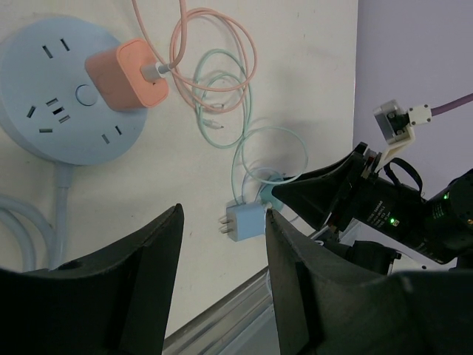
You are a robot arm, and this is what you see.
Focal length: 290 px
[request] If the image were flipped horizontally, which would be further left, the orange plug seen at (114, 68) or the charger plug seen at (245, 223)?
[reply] the charger plug
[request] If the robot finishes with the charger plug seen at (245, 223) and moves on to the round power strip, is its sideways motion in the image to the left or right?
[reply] left
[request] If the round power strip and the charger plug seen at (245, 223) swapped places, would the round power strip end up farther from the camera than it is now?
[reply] yes
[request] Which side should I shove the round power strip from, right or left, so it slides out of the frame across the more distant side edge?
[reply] left
